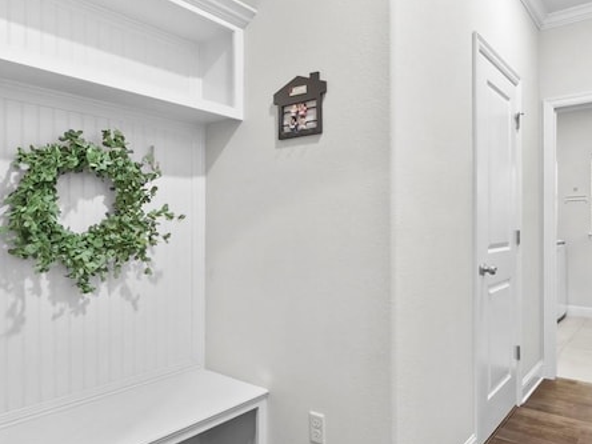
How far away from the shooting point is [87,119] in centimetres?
188

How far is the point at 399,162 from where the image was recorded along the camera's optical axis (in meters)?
1.58

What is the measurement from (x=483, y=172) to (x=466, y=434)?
4.14 ft

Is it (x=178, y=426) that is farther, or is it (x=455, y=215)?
(x=455, y=215)

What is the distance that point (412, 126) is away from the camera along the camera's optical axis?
1.66 m

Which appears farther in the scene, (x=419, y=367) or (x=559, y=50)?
(x=559, y=50)

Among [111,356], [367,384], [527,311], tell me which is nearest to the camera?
[367,384]

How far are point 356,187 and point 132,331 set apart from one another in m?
1.16

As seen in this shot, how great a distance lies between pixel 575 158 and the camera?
17.5 feet

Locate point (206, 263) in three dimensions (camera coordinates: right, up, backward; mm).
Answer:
(-429, -201, -2246)

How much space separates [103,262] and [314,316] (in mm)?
836

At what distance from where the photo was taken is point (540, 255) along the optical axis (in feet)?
10.4

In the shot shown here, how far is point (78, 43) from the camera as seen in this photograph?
1.86 metres

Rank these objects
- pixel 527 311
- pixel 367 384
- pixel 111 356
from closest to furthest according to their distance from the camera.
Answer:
pixel 367 384 < pixel 111 356 < pixel 527 311

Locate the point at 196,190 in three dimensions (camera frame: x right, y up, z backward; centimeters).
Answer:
(-47, 15, -223)

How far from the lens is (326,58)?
1.76 metres

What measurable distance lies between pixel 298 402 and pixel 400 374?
1.61 feet

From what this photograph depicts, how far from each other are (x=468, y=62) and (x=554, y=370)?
7.85ft

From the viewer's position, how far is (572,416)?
2.52 m

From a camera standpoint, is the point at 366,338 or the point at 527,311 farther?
the point at 527,311

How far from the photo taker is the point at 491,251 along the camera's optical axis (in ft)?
7.64

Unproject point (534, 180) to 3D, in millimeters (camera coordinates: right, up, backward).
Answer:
(1668, 290, -3056)

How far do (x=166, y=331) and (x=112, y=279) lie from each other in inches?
13.8
